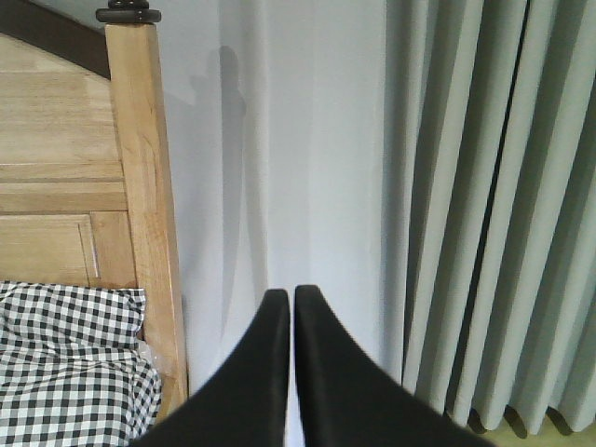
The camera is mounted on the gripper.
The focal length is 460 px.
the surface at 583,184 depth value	1022 millimeters.
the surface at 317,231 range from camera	957 millimeters.
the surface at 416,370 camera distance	1126 millimeters.
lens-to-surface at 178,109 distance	847 millimeters.
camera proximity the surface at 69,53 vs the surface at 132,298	The surface at 69,53.
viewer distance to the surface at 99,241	790 millimeters.
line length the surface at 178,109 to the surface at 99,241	272 millimeters.
